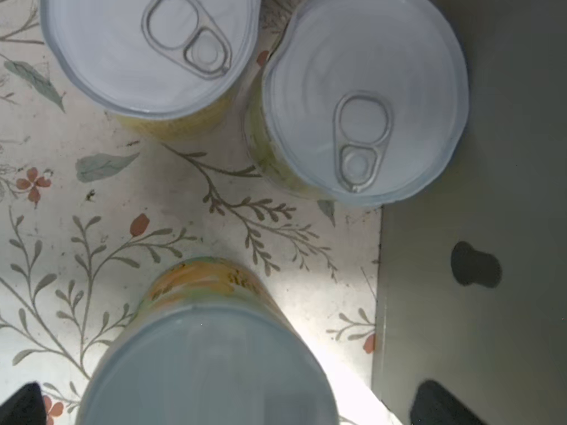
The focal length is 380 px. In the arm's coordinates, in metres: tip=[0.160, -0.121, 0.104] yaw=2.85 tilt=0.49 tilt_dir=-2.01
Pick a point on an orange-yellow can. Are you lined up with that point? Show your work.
Orange-yellow can: at (208, 411)
Where the gripper would land: (222, 387)
Error right in the image: about -0.004 m
Error up in the image: about -0.007 m
Image right, in the arm's axes = (cos(yaw), sin(yaw)) = (cos(2.85), sin(2.85)) = (-0.958, 0.287)
Image up, in the arm's axes = (-sin(yaw), cos(yaw)) = (-0.287, -0.958)
Move = error right * image right + error up * image up = -0.004 * (-0.958, 0.287) + (-0.007) * (-0.287, -0.958) = (0.006, 0.006) m
Goal = tip + move = (0.160, -0.121) + (0.006, 0.006) = (0.166, -0.115) m
Distance to move = sqrt(0.006^2 + 0.006^2) = 0.008 m
Lined up (within 0.02 m)? 0.008 < 0.02, so yes
